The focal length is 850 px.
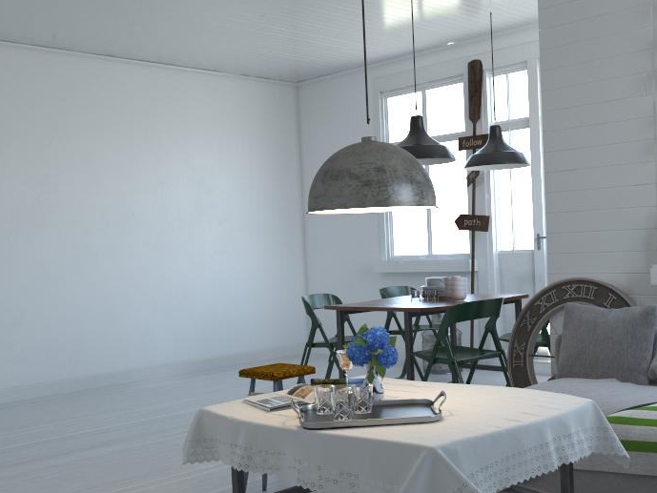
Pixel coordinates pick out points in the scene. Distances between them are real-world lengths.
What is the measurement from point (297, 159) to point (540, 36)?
5.75 m

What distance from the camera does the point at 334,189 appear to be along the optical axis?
11.8 ft

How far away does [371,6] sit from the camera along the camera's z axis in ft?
26.3

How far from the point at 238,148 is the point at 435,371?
12.8ft

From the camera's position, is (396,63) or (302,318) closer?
(396,63)

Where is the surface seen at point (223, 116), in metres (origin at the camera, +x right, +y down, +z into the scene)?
(-1.31, -1.62, 10.70)

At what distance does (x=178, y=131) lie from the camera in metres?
10.2

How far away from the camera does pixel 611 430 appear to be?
3630 millimetres

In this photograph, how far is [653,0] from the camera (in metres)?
5.52

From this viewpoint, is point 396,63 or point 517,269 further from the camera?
point 396,63

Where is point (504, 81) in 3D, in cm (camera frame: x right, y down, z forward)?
(192, -180, 923)

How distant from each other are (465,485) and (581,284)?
329 cm

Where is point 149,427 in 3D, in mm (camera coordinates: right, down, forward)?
(-1487, 1505, 7024)

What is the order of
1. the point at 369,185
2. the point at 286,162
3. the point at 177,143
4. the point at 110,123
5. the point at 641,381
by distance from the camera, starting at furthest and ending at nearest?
the point at 286,162, the point at 177,143, the point at 110,123, the point at 641,381, the point at 369,185

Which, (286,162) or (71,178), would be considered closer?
(71,178)

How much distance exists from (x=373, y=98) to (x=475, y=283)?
2.72 m

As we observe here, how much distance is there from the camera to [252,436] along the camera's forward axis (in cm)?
354

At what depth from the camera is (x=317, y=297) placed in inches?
317

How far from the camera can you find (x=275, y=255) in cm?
1121

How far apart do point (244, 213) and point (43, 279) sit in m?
2.81

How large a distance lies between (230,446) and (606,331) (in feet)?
8.63

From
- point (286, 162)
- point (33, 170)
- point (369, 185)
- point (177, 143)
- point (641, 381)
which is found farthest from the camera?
point (286, 162)

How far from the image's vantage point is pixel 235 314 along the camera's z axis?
10.7 meters
